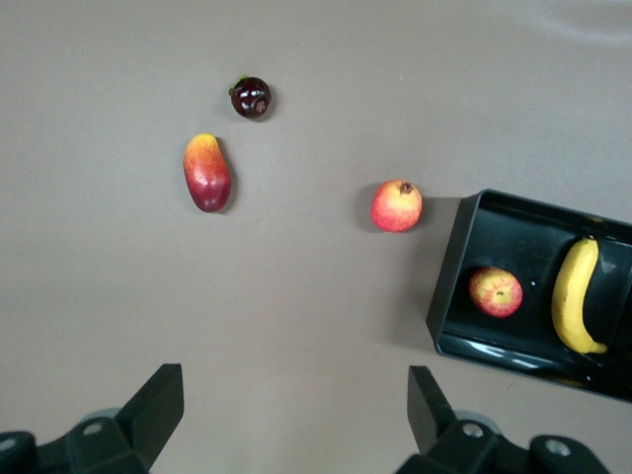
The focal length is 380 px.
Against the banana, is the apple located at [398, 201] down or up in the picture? Up
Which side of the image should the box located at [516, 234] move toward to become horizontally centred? Left
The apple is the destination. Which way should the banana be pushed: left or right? Left
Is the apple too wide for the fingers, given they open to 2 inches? Yes
